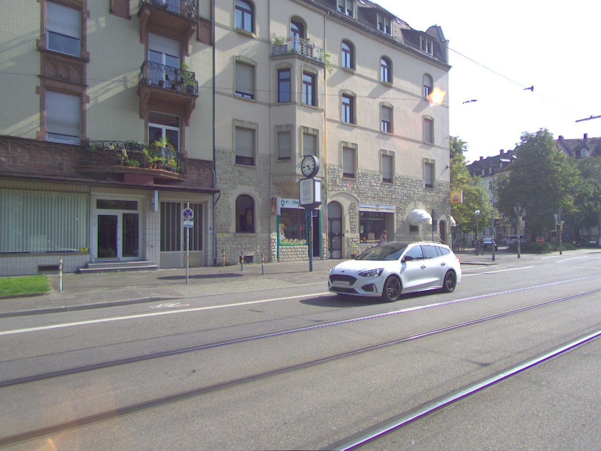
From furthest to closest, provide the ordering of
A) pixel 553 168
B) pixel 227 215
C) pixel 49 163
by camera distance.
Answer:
1. pixel 553 168
2. pixel 227 215
3. pixel 49 163

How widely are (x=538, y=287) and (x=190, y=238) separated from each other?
47.5 ft

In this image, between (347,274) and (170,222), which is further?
(170,222)

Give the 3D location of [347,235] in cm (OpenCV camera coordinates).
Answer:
(305, 64, 2416)

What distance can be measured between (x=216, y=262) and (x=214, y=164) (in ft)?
15.7

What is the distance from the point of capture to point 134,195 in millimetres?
17001

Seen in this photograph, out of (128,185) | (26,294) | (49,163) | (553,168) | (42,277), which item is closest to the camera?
(26,294)

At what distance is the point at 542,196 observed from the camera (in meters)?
41.3

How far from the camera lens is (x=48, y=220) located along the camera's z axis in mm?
14591

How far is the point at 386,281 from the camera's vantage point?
9.14 m

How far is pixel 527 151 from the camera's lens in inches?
1635

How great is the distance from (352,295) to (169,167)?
11138 mm

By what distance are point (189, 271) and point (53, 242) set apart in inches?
215

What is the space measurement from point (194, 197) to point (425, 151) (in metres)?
19.5

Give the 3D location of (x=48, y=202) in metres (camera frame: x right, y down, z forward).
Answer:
(-9.98, -0.89, 14.57)

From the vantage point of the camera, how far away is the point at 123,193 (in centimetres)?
1668

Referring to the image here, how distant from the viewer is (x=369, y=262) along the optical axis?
31.5 feet

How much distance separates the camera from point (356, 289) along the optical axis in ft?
31.2

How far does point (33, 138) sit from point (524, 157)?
45279 mm

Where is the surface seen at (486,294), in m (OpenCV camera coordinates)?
(4.70, 1.67, 9.40)

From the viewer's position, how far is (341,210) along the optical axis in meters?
24.0

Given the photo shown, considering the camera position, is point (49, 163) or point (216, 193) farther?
point (216, 193)
